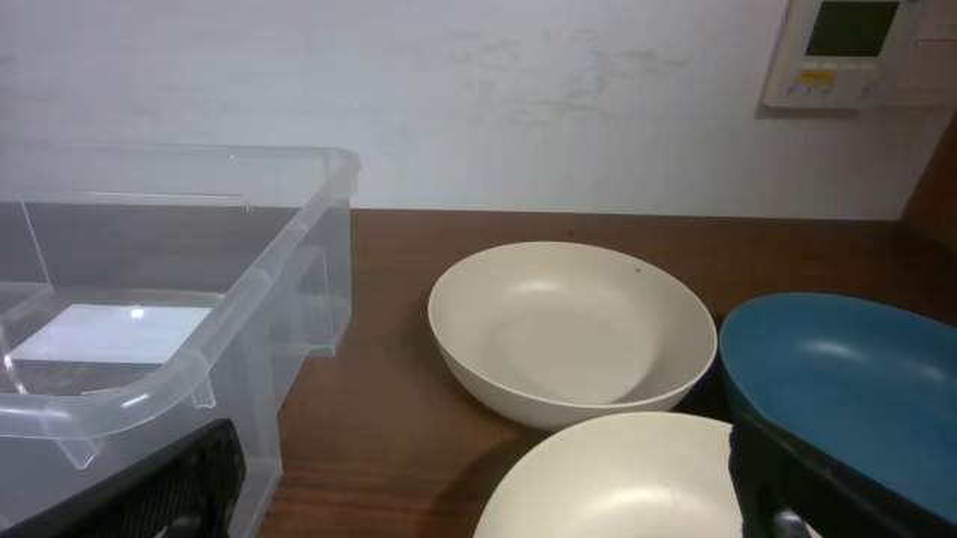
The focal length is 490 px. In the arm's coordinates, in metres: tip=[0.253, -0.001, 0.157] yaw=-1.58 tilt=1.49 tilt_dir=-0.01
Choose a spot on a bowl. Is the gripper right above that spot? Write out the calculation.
Bowl: at (576, 335)
Where the gripper would land: below the picture
Offset right in the picture ≈ 0.088 m
Offset up in the picture ≈ 0.255 m
Picture right, in the arm's axes = (cos(yaw), sin(yaw)) = (cos(-1.58), sin(-1.58)) = (-0.009, -1.000)
Picture up, in the arm's axes = (-sin(yaw), cos(yaw)) = (1.000, -0.009)
Move = offset right × picture right + offset up × picture up = 0.088 × (-0.009, -1.000) + 0.255 × (1.000, -0.009) = (0.254, -0.090) m
Goal = tip + move = (0.253, -0.001) + (0.254, -0.090) = (0.507, -0.091) m
Length of the move = √(0.254² + (-0.090)²) = 0.269 m
Lined up (within 0.02 m)? 0.269 ≥ 0.02, so no
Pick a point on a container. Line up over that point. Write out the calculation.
Container: at (174, 292)
Where the gripper would land: below the picture
Offset right in the picture ≈ -0.269 m
Offset up in the picture ≈ 0.303 m
Picture right, in the arm's axes = (cos(yaw), sin(yaw)) = (cos(-1.58), sin(-1.58)) = (-0.009, -1.000)
Picture up, in the arm's axes = (-sin(yaw), cos(yaw)) = (1.000, -0.009)
Move = offset right × picture right + offset up × picture up = -0.269 × (-0.009, -1.000) + 0.303 × (1.000, -0.009) = (0.305, 0.266) m
Goal = tip + move = (0.253, -0.001) + (0.305, 0.266) = (0.558, 0.265) m
Length of the move = √(0.305² + 0.266²) = 0.405 m
Lined up already (within 0.02 m)? 0.405 ≥ 0.02, so no
